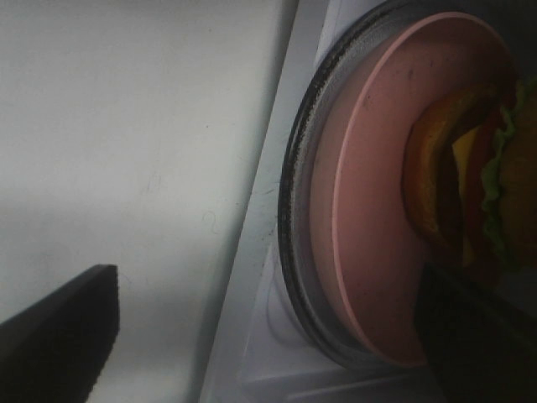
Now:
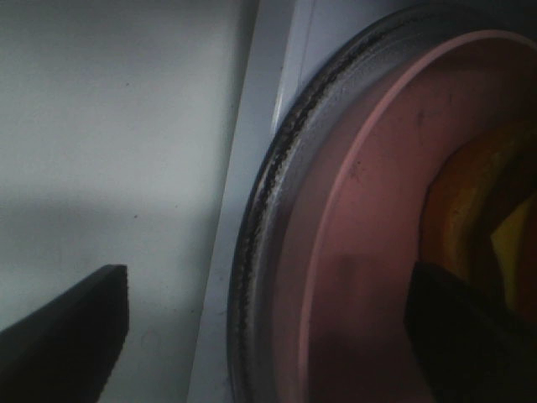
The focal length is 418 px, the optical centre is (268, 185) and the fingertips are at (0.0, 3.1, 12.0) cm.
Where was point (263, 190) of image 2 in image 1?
[308, 104]
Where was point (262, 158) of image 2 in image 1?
[308, 83]
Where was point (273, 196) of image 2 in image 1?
[313, 110]
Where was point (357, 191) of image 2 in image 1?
[366, 117]
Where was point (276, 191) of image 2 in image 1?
[315, 107]
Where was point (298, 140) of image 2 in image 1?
[331, 75]
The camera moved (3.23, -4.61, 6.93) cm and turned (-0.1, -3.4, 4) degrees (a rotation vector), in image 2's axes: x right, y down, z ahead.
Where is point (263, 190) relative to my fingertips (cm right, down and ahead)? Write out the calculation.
Same point in image 1: (308, 104)
Lens distortion: small
With the camera's turn undone = (308, 104) rotated by (0.1, 3.4, -4) degrees = (327, 99)
Parallax in y = 99 − 190 = -91 px
Pixels from centre = 99 − 185 = -86 px
Depth = (focal length × move down − pixels from centre × move ahead) / parallax = (418 × (-4.61) − (-86) × 6.93) / (-91) = (-1926.98 − (-595.98)) / (-91) = -1331 / (-91) = 14.6 cm
Right of the camera = (x − centre x) × depth / focal length = (263 − 268) × 14.6 / 418 = -0.2 cm
Down from the camera = (y − centre y) × depth / focal length = (190 − 185) × 14.6 / 418 = 0.2 cm
From the fingertips = (right, down, depth) − fingertips = (-0.2, 0.2, 14.6) − (0.0, 3.1, 12.0) = (-0.2, -2.9, 2.6) cm
Between the fingers? no
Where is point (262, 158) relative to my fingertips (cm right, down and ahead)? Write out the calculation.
Same point in image 1: (308, 83)
Lens distortion: small
With the camera's turn undone = (308, 83) rotated by (0.1, 3.4, -4) degrees = (326, 78)
Parallax in y = 78 − 158 = -80 px
Pixels from centre = 78 − 185 = -107 px
Depth = (focal length × move down − pixels from centre × move ahead) / parallax = (418 × (-4.61) − (-107) × 6.93) / (-80) = (-1926.98 − (-741.51)) / (-80) = -1185.47 / (-80) = 14.8 cm
Right of the camera = (x − centre x) × depth / focal length = (262 − 268) × 14.8 / 418 = -0.2 cm
Down from the camera = (y − centre y) × depth / focal length = (158 − 185) × 14.8 / 418 = -1.0 cm
From the fingertips = (right, down, depth) − fingertips = (-0.2, -1.0, 14.8) − (0.0, 3.1, 12.0) = (-0.2, -4.1, 2.8) cm
Between the fingers? no
